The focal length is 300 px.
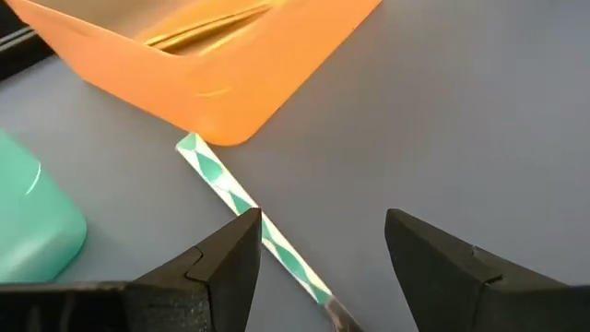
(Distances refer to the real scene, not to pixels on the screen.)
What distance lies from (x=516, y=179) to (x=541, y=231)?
0.098 feet

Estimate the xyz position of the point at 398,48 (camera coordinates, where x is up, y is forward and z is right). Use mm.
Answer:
(96, 238, 81)

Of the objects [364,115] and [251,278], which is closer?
[251,278]

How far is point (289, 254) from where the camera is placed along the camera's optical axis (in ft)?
0.434

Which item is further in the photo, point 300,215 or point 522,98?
point 522,98

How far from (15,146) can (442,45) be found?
27.0 centimetres

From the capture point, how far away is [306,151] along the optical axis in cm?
17.6

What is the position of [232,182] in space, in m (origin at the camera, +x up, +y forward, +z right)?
(-0.007, 0.155, -0.034)

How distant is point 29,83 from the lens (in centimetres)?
23.5

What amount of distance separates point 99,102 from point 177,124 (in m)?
0.074

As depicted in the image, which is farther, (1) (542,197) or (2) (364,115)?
(2) (364,115)

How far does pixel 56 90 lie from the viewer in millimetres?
227

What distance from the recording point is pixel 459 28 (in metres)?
0.251

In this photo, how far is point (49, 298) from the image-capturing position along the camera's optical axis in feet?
0.113

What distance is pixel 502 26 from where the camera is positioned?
0.818 ft

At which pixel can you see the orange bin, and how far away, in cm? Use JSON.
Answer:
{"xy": [212, 75], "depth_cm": 13.5}

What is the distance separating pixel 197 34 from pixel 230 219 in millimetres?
185

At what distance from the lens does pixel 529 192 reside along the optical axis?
0.494ft
